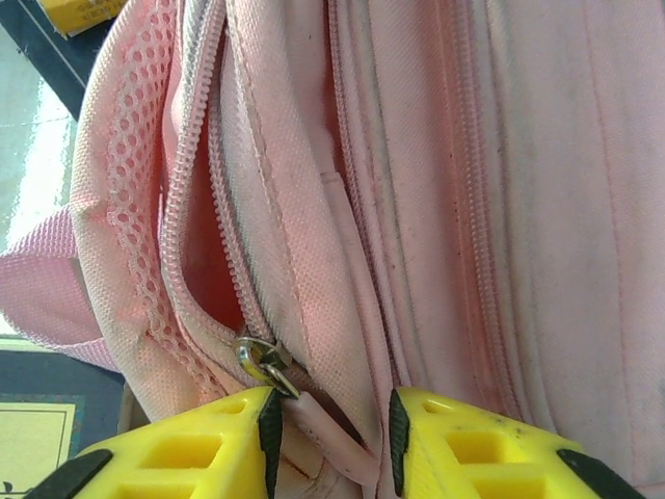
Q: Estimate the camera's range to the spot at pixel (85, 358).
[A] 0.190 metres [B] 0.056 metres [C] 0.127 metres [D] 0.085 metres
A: C
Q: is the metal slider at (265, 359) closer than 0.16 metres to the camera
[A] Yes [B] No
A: A
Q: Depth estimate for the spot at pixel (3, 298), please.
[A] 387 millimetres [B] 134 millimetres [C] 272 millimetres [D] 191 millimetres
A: B
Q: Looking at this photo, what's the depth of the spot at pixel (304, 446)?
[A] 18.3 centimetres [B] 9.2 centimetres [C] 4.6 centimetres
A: B
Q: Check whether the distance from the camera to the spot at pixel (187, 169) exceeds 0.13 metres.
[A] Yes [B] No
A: B
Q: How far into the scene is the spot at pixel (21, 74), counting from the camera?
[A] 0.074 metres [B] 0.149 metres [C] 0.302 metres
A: B
